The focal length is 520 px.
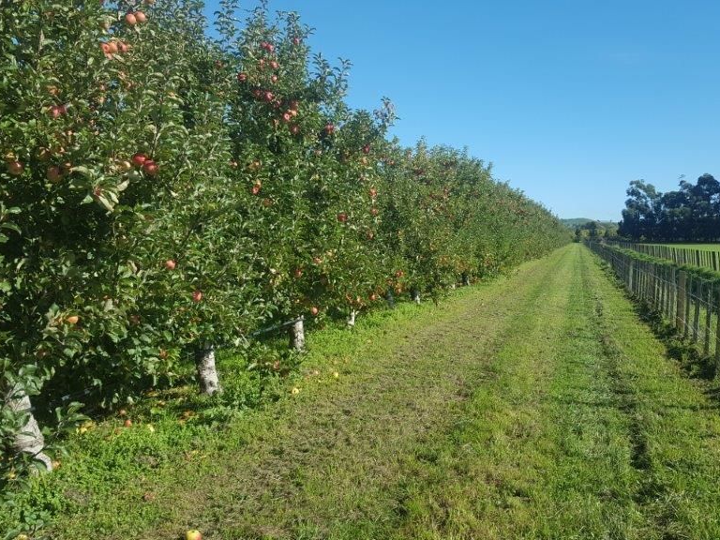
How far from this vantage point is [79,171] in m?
3.85

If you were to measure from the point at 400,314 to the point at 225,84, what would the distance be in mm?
8857

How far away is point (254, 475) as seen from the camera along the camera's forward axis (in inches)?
216

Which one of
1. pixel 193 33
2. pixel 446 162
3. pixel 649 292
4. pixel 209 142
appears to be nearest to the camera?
pixel 209 142

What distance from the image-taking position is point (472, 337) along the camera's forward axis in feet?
40.3

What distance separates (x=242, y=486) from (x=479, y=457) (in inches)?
98.5

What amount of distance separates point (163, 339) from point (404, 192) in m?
11.1

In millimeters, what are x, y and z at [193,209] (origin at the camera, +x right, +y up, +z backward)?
(-1741, 638, -5612)

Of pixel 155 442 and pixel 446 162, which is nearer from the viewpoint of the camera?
pixel 155 442

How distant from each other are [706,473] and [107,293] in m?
5.90

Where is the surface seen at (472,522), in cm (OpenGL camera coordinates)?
(96, -216, -436)

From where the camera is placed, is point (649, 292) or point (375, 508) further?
point (649, 292)

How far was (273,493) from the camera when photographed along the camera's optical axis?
511cm

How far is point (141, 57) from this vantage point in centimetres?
558

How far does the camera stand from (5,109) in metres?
3.95

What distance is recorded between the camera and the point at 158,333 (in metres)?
5.29

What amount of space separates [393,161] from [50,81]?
12917 mm

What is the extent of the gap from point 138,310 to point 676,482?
543cm

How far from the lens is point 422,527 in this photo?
4328 mm

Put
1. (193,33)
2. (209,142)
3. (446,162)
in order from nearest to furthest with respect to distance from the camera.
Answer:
(209,142) → (193,33) → (446,162)

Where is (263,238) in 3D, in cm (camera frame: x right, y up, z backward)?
(-139, 46, -769)

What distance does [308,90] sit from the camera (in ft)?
30.3

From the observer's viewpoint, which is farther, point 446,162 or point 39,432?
point 446,162
